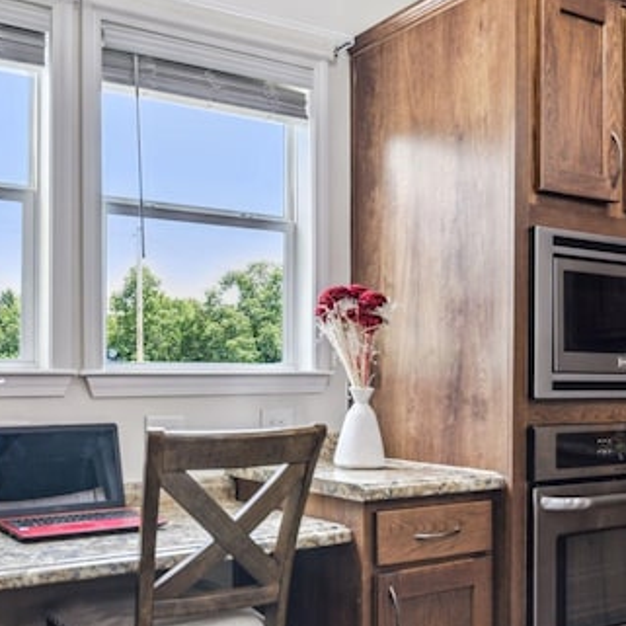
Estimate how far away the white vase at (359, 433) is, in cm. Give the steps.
Edges: (358, 386), (358, 469)
True span ~ 24.8 cm
Span in pixels = 469 - 386 = 83 px
Focal length ~ 830 px
Depth = focal length * true span / span in pixels = 830 * 24.8 / 83 = 248.0 cm
